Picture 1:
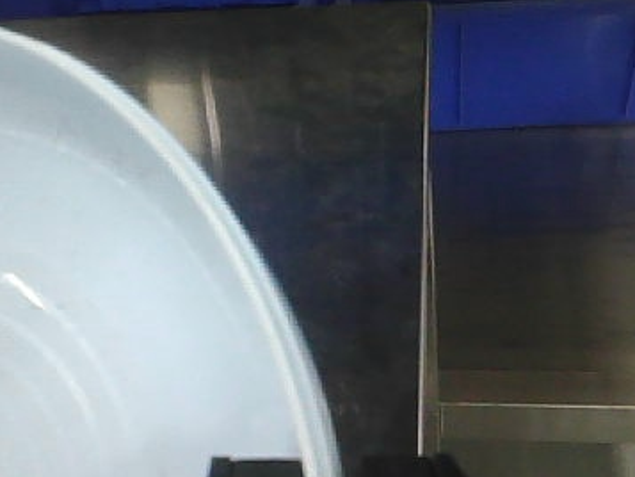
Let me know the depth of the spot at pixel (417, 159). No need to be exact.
~14 inches.
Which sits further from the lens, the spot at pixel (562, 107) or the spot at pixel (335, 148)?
The spot at pixel (562, 107).
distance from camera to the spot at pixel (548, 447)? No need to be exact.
~44 inches.
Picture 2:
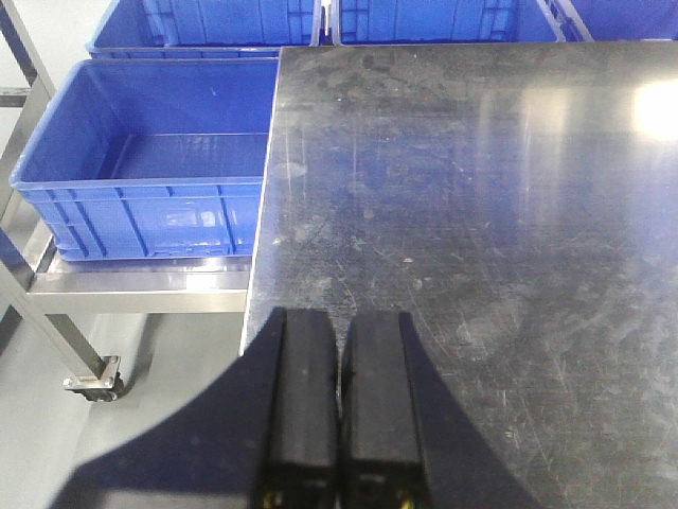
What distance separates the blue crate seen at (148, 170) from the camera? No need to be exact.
~41 inches.
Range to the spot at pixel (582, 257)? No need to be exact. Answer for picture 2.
~12 inches.
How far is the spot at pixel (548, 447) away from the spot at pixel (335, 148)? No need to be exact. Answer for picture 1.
~33 inches.
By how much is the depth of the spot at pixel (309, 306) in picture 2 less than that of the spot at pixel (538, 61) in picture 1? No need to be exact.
28 inches.
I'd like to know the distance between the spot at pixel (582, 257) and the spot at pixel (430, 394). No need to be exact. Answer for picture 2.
~10 inches.
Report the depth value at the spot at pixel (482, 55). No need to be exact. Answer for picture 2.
~19 inches.
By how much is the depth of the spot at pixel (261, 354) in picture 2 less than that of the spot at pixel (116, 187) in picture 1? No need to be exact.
2 inches.
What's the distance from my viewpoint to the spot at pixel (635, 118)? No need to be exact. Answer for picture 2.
~16 inches.
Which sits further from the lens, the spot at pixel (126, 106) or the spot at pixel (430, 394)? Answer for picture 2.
The spot at pixel (126, 106).
